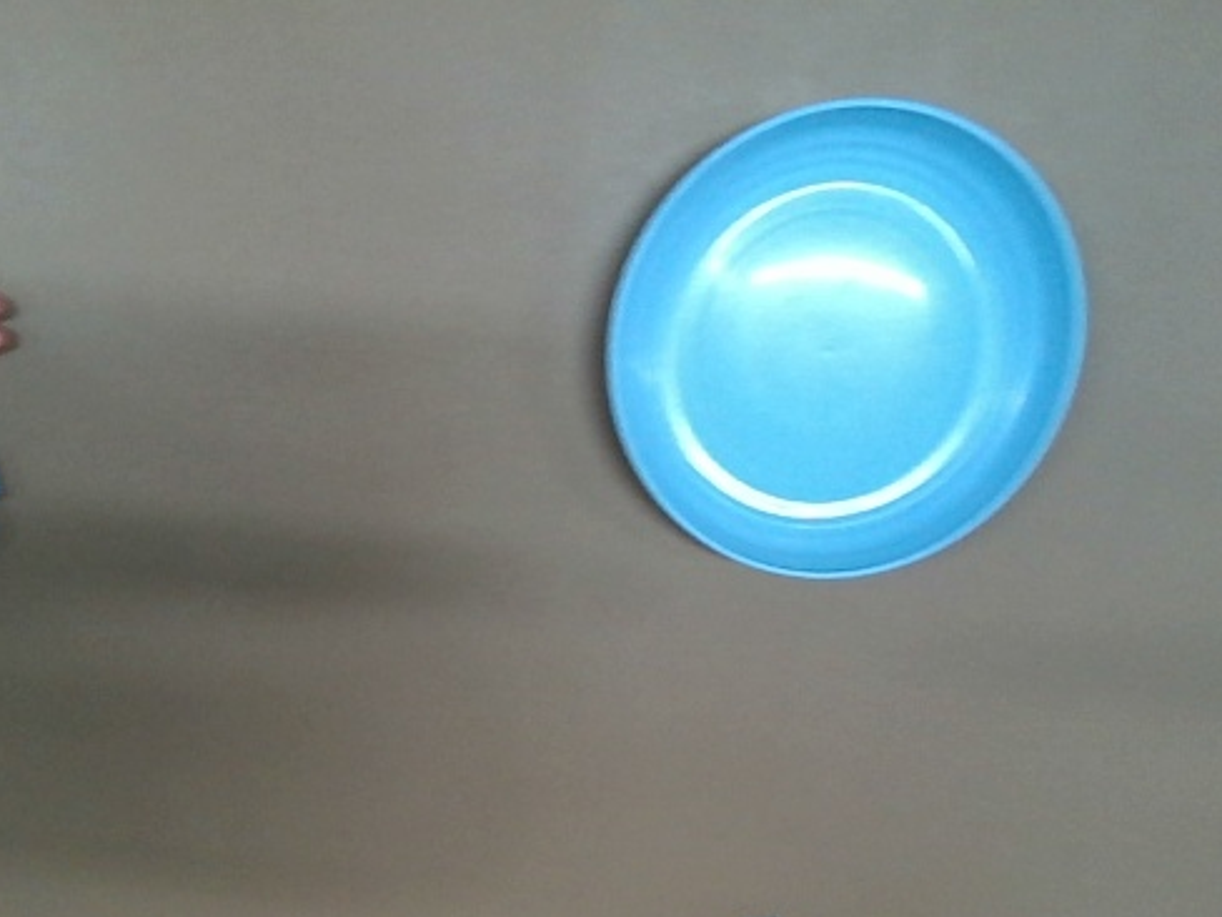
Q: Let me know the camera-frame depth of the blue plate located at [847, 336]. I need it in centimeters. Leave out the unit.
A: 42.4
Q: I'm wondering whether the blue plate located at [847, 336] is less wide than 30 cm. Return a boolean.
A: true
